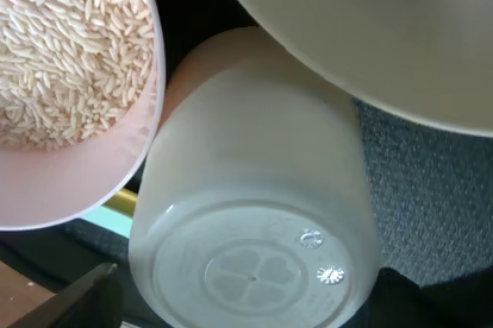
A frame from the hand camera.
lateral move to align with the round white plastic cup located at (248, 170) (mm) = right: 1
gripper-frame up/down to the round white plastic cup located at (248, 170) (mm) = up: 33
